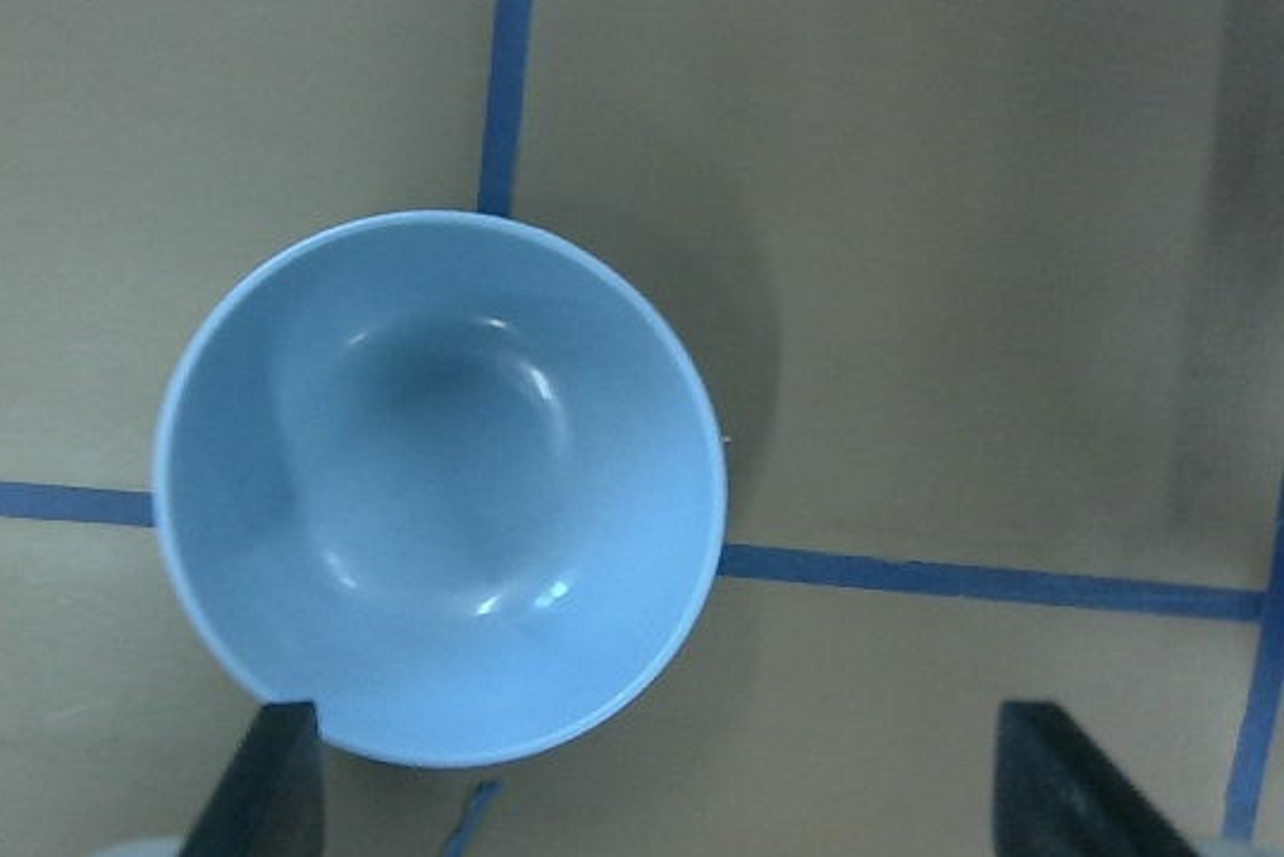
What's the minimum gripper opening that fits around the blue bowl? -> 13.6 cm
